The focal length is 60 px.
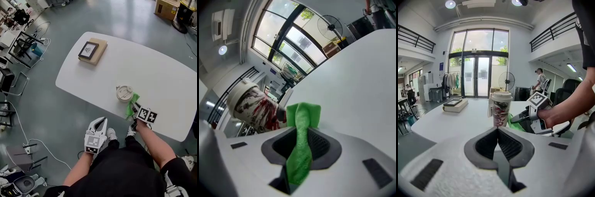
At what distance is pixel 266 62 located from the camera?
322.4 cm

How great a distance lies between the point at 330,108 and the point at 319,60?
3.20m

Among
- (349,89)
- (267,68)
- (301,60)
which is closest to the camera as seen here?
(349,89)

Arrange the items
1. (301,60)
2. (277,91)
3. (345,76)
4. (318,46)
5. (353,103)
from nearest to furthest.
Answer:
1. (353,103)
2. (345,76)
3. (318,46)
4. (301,60)
5. (277,91)

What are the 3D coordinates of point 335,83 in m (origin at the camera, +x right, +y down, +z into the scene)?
(0.128, -0.049, 0.168)

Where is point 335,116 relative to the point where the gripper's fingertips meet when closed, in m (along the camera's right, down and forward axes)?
(0.082, -0.010, 0.003)

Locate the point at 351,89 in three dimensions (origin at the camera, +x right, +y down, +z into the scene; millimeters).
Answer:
(132, -21, 109)

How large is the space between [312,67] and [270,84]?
3.31 metres

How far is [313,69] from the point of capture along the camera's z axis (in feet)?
9.73

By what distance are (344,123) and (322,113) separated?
6.6cm

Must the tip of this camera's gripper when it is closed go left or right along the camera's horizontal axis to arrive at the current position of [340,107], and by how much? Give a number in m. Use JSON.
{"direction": "right", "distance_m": 0.097}

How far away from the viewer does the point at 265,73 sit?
401.9 cm

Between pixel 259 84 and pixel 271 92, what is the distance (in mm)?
1278

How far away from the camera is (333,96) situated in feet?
0.48

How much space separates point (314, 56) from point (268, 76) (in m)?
3.54

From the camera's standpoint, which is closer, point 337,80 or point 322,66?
point 337,80

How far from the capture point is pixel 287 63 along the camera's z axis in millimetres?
2869

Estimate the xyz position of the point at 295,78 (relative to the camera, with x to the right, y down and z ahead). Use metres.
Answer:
(-0.191, -1.413, 4.085)

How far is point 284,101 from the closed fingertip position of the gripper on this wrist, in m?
0.39

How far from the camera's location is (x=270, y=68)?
3496mm

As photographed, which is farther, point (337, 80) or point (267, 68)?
point (267, 68)

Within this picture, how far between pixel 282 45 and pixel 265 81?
133.13 inches

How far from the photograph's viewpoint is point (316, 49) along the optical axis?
210.9 centimetres

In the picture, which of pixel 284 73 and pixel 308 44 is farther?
pixel 284 73

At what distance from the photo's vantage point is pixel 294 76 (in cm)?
333.3

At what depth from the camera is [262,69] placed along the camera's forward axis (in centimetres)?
372.7
